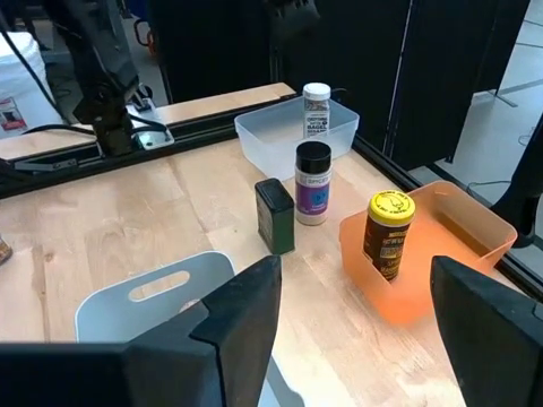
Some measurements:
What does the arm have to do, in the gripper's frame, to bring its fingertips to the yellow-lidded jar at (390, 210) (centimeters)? right: 6.2 centimeters, then down: 8.4 centimeters, then forward: 25.8 centimeters
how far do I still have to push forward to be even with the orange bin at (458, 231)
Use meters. 0.358 meters
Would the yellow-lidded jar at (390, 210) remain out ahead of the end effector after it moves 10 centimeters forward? yep
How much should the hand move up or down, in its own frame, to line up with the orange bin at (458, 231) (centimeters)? down: 15.3 centimeters
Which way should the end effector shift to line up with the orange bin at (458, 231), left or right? right
